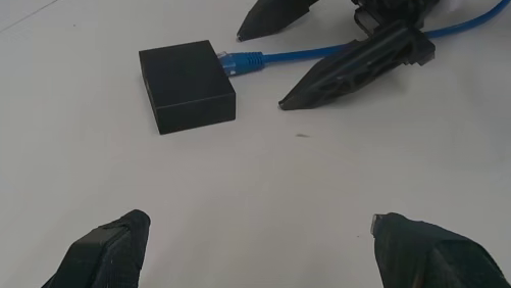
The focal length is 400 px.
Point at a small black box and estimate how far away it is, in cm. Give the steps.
Pixel: (191, 93)
Endpoints: (148, 93), (226, 77)
Apparent size = √((226 − 148)² + (93 − 77)²) = 80 px
Physical size ≈ 4.3 cm
Depth = focal length × physical size ÷ apparent size = 400 × 4.3 ÷ 80 = 21.5 cm
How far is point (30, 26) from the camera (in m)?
0.29
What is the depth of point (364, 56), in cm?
20.6
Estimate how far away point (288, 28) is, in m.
0.28
